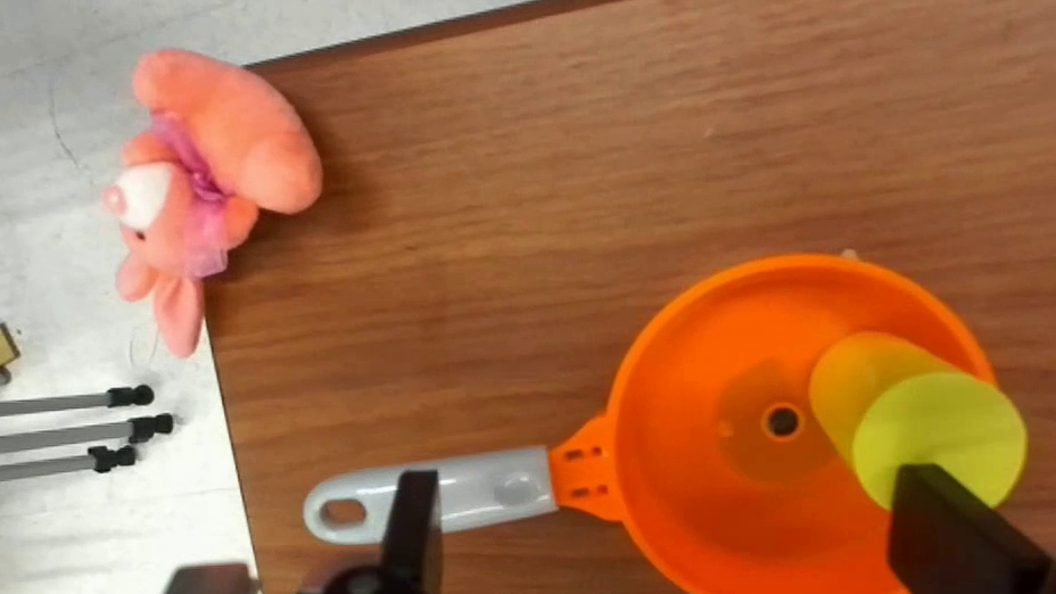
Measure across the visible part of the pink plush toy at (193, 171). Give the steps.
Actual size ≈ 6.4 cm
Opposite edges: (127, 255), (265, 82)
Size in the image = √((265 - 127)² + (255 - 82)²) = 221 px
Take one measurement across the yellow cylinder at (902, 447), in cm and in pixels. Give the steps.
Actual size ≈ 2.8 cm
Opposite edges: (875, 501), (946, 363)
Size in the image = √((946 - 875)² + (501 - 363)²) = 155 px
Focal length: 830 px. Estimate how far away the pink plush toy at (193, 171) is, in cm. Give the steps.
Distance from the camera = focal length · actual size / size in the image = 830 · 6.4 / 221 = 24.0 cm
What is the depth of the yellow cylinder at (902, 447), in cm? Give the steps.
Distance from the camera = focal length · actual size / size in the image = 830 · 2.8 / 155 = 15.0 cm
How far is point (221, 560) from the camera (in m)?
1.21
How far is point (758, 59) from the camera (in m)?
0.21
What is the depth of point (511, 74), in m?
0.23
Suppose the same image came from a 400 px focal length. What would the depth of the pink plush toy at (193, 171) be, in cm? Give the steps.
Distance from the camera = focal length · actual size / size in the image = 400 · 6.4 / 221 = 11.6 cm
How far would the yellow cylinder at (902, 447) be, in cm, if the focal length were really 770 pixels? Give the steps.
Distance from the camera = focal length · actual size / size in the image = 770 · 2.8 / 155 = 13.9 cm
